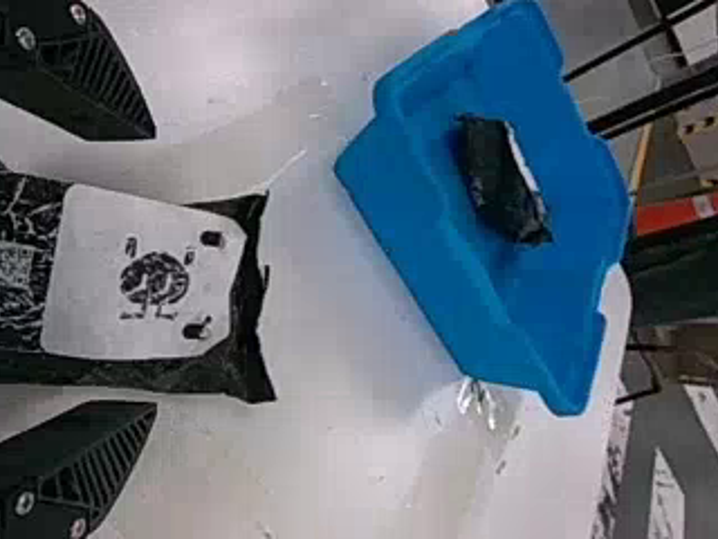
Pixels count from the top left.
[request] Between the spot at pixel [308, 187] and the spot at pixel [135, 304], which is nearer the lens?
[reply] the spot at pixel [135, 304]
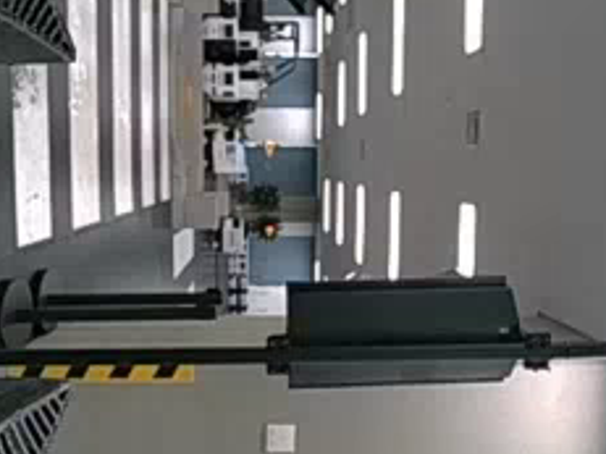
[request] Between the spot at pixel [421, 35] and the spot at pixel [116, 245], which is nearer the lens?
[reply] the spot at pixel [116, 245]
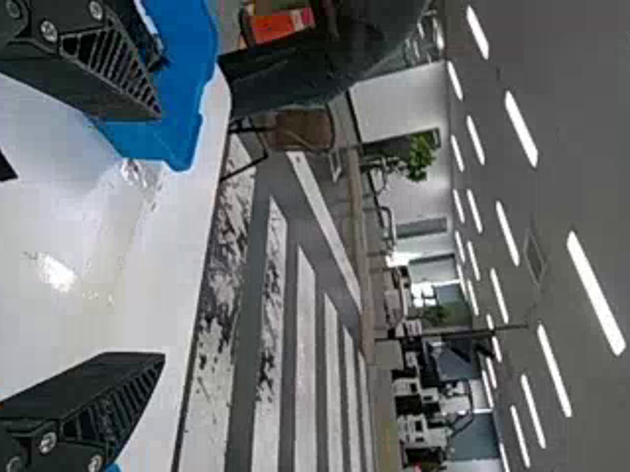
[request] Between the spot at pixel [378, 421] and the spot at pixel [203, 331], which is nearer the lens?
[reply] the spot at pixel [203, 331]
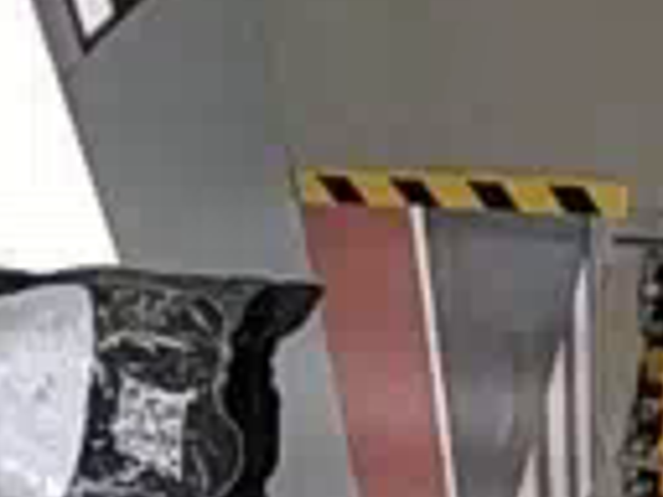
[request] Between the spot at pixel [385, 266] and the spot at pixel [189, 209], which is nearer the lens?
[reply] the spot at pixel [189, 209]
